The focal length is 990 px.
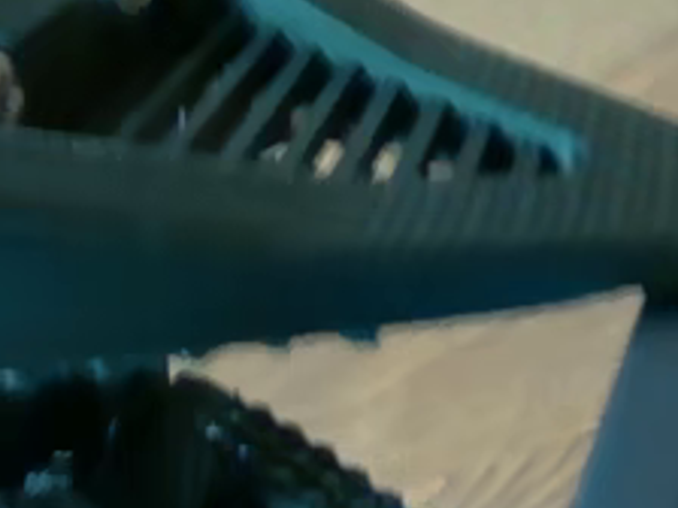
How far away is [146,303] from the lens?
2.82 inches

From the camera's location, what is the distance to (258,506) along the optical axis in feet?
0.502

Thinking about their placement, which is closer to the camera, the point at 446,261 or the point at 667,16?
the point at 446,261

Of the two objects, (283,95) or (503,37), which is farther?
(503,37)

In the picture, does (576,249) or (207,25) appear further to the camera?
(207,25)

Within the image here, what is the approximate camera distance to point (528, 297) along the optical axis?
78 millimetres

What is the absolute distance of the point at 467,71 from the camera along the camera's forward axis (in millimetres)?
92

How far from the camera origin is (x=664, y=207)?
82mm

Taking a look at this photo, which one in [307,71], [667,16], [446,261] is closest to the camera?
[446,261]

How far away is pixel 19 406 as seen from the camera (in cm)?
13.7

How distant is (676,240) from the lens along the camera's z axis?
7.9cm

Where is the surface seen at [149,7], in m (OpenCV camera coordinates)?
(-0.018, -0.024, 0.098)

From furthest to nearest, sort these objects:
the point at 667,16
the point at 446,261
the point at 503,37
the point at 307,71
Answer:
the point at 503,37 → the point at 667,16 → the point at 307,71 → the point at 446,261

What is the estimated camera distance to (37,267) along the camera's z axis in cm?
6.9

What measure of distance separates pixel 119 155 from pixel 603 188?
40 millimetres

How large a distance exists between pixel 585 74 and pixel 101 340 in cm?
56.1

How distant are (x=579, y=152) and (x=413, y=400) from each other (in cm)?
51.1

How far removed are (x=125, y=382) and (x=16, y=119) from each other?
8.3 centimetres

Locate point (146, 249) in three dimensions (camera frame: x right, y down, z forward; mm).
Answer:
(-13, 0, 69)

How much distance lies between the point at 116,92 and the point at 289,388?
70.5 centimetres

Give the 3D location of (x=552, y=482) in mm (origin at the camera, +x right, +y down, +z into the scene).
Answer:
(95, 100, 433)

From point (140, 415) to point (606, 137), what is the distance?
0.318ft

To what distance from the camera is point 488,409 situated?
0.512 metres
